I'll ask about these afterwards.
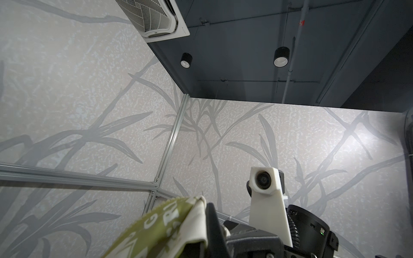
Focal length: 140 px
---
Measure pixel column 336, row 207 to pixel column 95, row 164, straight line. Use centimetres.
~91.8 cm.
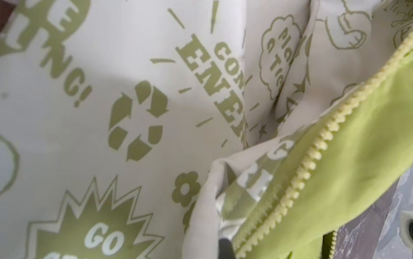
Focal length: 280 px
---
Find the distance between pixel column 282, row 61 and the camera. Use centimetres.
~14.6 cm.
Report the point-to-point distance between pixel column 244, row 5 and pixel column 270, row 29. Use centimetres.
~2.9 cm.
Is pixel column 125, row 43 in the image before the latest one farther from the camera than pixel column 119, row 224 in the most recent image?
Yep.
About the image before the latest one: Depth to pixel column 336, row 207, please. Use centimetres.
~55.9 cm.
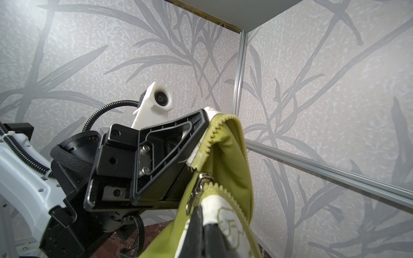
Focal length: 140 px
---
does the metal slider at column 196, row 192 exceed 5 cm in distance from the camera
Yep.
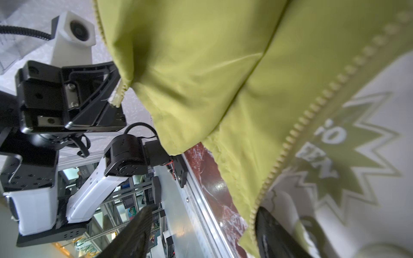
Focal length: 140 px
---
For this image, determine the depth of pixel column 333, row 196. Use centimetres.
~8.0 cm.
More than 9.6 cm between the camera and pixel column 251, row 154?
Yep.
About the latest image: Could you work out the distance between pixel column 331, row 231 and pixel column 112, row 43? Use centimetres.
~16.4 cm.
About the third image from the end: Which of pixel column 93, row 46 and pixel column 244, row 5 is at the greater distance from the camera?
Pixel column 244, row 5.
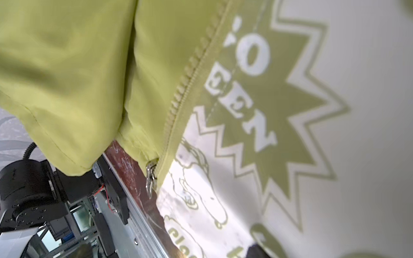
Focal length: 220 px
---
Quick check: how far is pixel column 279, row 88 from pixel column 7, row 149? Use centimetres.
~70.8 cm.
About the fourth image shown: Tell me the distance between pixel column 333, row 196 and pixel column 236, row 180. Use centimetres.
~9.2 cm.
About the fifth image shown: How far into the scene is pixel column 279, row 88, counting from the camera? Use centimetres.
~6.8 cm.
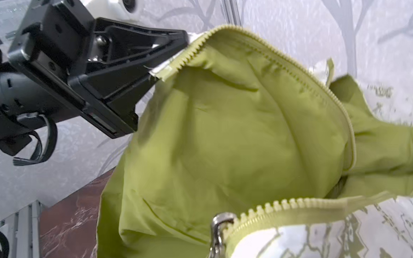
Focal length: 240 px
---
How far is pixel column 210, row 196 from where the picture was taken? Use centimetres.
~22.9 cm.
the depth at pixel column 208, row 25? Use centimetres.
~79.6 cm.
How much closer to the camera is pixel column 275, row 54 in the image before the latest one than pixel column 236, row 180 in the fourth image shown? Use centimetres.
9.8 cm.
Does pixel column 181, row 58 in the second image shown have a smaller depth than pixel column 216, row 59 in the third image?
Yep.
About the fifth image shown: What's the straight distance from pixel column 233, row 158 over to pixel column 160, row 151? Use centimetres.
~5.7 cm.
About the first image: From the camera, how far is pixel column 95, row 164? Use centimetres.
~52.1 cm.
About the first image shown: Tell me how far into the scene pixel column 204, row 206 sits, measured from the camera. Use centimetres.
~8.4 cm.
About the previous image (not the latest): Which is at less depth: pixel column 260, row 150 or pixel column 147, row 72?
Pixel column 260, row 150.
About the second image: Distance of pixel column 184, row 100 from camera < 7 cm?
Nope.
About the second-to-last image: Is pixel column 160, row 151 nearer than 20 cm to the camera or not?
Yep.
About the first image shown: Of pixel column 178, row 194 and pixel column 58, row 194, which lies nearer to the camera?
Pixel column 58, row 194.
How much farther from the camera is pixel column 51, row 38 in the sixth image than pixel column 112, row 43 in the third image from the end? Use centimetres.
8.9 cm.
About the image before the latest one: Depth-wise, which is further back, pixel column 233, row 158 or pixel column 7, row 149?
Pixel column 7, row 149.
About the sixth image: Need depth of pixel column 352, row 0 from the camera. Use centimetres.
~50.3 cm.
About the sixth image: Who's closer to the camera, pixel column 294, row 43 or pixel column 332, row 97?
Pixel column 332, row 97.
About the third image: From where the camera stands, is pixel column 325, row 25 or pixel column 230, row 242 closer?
Pixel column 230, row 242.
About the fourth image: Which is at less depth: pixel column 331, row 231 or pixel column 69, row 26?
Pixel column 331, row 231.
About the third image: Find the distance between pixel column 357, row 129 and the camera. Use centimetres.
~40.8 cm.
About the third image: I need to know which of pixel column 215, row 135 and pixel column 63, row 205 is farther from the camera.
Pixel column 63, row 205.
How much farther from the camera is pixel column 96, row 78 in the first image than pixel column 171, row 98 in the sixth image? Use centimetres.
27.6 cm.
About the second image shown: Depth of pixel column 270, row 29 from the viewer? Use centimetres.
~13.0 cm.
